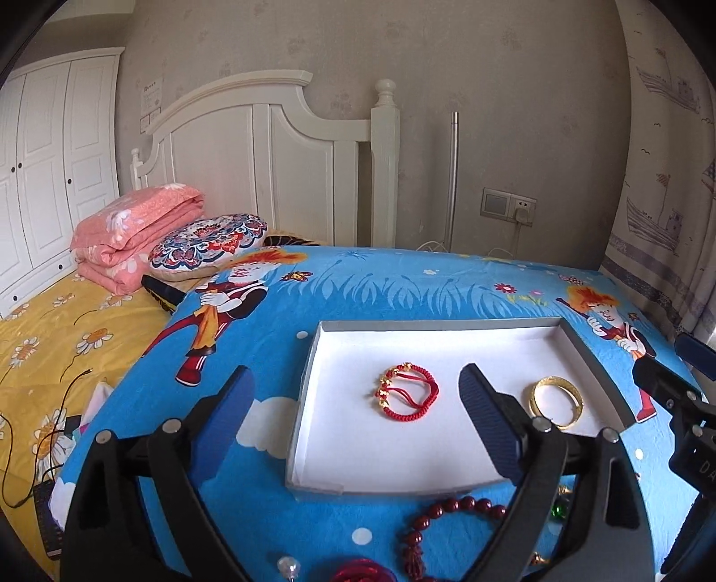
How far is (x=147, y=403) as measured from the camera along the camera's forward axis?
20.1 cm

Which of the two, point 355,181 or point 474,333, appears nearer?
point 474,333

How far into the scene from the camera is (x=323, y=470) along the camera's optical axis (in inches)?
6.56

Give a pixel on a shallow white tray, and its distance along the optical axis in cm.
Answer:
[403, 452], 18.0 cm

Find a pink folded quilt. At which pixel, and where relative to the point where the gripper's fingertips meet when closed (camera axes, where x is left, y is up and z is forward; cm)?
[134,233], offset (77.7, 25.1, 58.7)

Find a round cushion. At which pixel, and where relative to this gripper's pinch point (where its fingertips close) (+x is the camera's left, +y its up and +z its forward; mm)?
[206,241], offset (385, 170, 493)

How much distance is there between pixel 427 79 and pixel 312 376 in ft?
2.789

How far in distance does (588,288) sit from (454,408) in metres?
0.441

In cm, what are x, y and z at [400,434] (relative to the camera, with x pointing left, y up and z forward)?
(-3.4, -10.9, 19.4)

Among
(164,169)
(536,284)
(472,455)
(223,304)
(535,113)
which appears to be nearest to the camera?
(472,455)

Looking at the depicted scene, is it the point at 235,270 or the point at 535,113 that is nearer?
the point at 235,270

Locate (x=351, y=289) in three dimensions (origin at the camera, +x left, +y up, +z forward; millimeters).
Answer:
(7, 8, 394)

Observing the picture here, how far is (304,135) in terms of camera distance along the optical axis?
78.3 centimetres

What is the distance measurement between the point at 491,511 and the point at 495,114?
0.883 m

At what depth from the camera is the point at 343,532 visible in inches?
5.03

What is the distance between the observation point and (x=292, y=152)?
0.825 meters

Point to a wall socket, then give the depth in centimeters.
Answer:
[510, 203], 71.5 centimeters

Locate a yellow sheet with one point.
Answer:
(54,349)

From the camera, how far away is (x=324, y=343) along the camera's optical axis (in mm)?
270

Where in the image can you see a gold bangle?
[556,402]

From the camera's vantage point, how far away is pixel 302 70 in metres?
0.660

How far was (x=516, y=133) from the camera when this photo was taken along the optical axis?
1.994ft

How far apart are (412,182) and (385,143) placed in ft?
0.511
